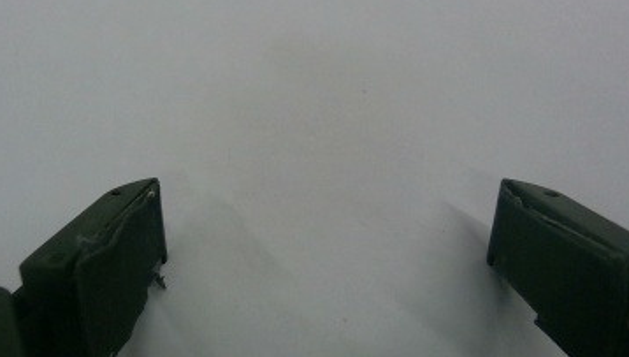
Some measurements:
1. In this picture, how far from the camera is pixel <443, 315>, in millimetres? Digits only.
99
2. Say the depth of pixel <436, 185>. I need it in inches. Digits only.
4.6
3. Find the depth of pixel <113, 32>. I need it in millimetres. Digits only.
136
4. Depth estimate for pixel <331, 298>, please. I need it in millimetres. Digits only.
99
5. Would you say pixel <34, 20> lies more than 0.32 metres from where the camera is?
no
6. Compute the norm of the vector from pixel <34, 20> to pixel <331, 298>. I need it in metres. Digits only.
0.148
